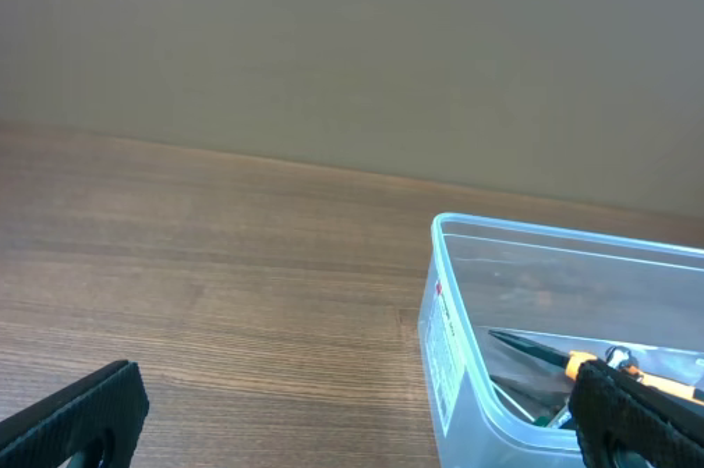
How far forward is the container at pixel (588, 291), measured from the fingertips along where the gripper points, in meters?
0.232
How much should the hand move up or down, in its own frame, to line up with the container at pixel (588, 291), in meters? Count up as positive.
-0.138
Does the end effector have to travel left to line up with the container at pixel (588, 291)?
No
